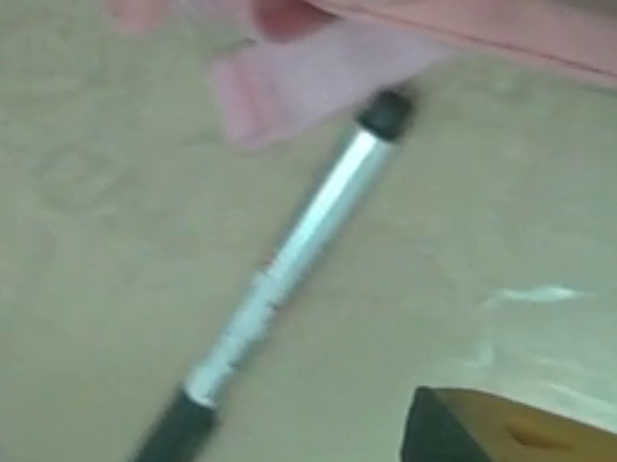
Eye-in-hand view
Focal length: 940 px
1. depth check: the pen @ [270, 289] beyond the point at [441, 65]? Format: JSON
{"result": true}
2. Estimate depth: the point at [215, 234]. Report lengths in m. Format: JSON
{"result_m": 0.255}
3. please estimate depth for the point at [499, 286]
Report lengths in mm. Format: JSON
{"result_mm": 208}
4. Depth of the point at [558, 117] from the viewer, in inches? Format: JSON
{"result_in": 7.6}
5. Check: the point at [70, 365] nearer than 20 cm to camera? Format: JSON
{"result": false}
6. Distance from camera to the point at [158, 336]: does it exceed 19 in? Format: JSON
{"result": false}
